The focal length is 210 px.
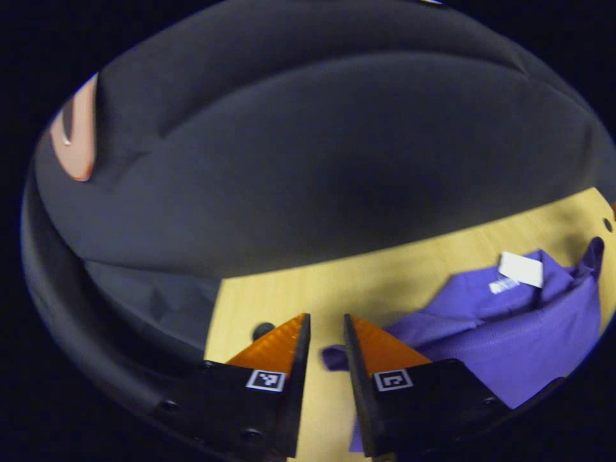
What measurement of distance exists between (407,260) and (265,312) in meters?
0.294

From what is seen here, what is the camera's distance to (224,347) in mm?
346

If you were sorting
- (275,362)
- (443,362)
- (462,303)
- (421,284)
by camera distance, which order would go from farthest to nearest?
(421,284) → (462,303) → (275,362) → (443,362)

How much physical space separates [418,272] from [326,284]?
0.554 feet

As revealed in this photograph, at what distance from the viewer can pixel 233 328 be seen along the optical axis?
1.235ft

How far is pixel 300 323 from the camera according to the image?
0.133 m

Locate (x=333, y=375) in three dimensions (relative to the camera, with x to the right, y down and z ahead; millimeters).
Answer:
(32, 248, 237)

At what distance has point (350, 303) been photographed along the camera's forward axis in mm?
322

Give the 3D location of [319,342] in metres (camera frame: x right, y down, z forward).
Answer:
(0.014, 0.208, 0.290)

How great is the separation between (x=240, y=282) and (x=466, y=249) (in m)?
0.491

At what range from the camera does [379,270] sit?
1.120 ft

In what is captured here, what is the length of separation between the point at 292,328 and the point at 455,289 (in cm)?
26.9

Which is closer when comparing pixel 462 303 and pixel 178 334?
pixel 462 303

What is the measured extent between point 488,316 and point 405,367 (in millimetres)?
261

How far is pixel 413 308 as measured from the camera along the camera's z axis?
0.267 meters

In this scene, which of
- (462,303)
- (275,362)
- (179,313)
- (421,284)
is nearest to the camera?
(275,362)

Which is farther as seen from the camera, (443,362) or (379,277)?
(379,277)

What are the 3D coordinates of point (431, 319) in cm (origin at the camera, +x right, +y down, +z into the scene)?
(17.4, 14.5, 23.0)

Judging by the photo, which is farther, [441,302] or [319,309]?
[319,309]

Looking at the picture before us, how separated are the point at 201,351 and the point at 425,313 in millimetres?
748

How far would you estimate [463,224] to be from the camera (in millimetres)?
274

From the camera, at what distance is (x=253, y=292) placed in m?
0.428

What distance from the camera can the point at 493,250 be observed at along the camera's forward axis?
0.833 feet
